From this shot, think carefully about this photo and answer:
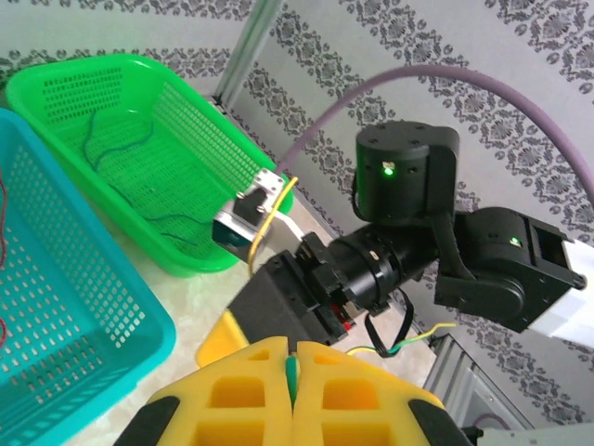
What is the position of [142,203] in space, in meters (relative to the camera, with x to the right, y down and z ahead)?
(-0.227, -0.034, 0.557)

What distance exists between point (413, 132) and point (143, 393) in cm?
39.8

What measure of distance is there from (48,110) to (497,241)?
590 mm

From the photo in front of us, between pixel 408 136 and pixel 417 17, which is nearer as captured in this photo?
pixel 408 136

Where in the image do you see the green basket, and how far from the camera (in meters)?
[200, 233], 0.581 meters

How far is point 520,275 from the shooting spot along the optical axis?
0.229 meters

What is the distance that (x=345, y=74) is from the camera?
2.259 feet

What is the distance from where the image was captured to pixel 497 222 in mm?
257

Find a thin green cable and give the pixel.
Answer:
[294, 374]

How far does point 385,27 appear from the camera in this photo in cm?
61.7

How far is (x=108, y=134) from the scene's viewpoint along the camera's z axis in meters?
0.598

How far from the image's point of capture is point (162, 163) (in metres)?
0.621

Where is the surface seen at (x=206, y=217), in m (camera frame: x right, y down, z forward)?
(-0.139, -0.014, 0.605)

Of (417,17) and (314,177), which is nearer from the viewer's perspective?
(417,17)

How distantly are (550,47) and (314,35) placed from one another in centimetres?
38.9

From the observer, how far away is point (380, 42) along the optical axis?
2.063 feet

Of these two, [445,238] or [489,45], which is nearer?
[445,238]

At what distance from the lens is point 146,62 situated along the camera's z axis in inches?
23.88

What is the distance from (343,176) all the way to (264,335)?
0.600 metres
